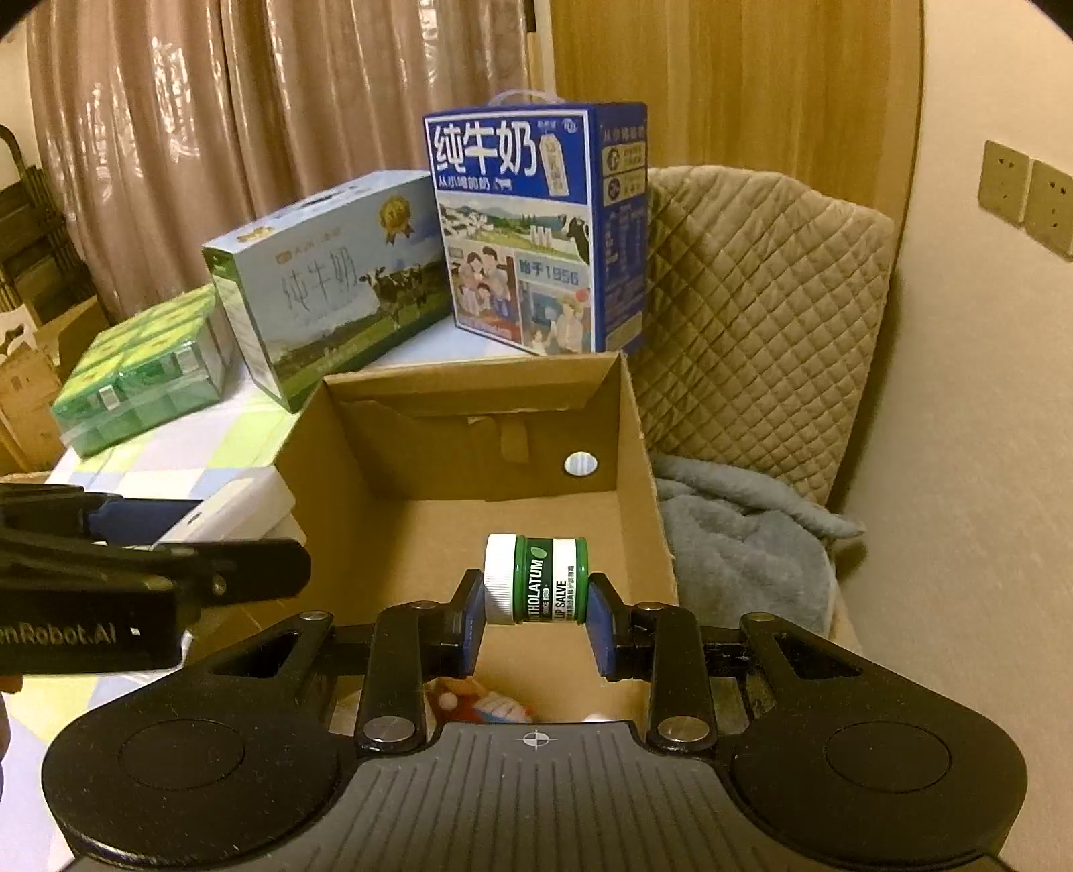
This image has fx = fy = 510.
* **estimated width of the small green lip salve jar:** 2.8 centimeters
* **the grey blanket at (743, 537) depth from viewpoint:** 64.0 centimeters
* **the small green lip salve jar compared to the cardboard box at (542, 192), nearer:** the small green lip salve jar
